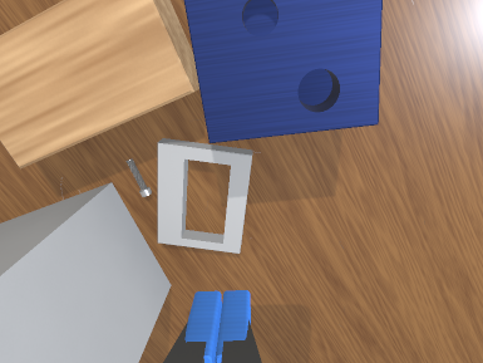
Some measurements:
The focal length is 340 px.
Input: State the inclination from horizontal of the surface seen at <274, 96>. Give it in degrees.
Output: 0
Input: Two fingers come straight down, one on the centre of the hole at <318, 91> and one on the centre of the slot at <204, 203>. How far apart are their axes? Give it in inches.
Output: 3.3
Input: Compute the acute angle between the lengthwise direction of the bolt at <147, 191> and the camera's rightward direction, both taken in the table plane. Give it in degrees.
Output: 70
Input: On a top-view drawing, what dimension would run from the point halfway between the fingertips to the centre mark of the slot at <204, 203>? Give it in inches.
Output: 0.9
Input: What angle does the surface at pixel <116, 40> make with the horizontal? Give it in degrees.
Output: 0
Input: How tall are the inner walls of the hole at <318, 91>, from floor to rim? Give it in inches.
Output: 0.6
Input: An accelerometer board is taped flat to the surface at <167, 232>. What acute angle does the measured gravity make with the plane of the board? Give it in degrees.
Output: 90
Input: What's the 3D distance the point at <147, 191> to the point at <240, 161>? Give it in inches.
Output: 2.3
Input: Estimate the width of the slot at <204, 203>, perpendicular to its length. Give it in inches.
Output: 1.0
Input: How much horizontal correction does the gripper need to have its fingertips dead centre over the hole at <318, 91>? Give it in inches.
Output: 3.3
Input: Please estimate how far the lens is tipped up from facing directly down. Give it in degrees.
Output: 21
